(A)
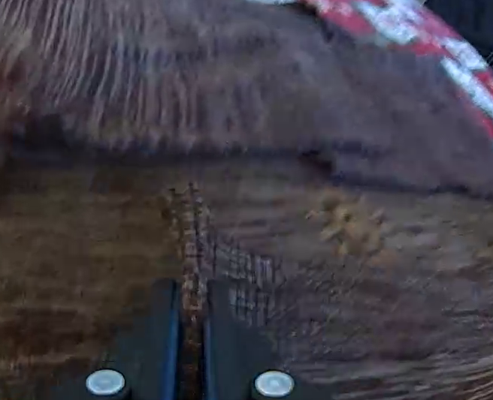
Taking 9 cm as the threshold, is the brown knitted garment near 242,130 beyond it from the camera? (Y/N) Y.
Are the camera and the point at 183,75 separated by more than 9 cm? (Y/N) Y.
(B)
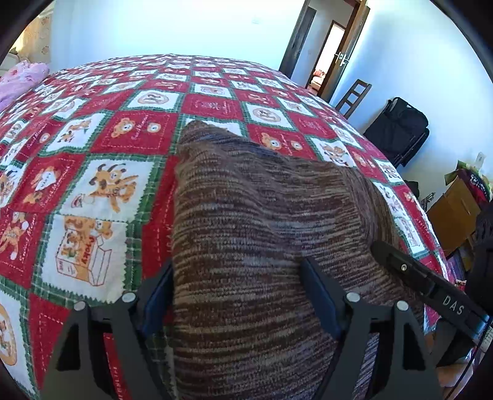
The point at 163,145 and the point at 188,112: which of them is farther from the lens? point at 188,112
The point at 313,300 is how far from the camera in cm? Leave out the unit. 8.2
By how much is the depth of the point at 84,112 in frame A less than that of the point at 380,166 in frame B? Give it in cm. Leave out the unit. 12.2
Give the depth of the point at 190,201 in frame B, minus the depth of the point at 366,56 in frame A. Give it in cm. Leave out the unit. -26.2
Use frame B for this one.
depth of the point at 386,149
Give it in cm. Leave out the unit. 126.8
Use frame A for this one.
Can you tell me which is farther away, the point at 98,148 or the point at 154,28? point at 154,28
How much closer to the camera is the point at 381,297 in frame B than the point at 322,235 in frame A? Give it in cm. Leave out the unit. 8.4
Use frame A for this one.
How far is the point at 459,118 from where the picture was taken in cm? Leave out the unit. 37.1
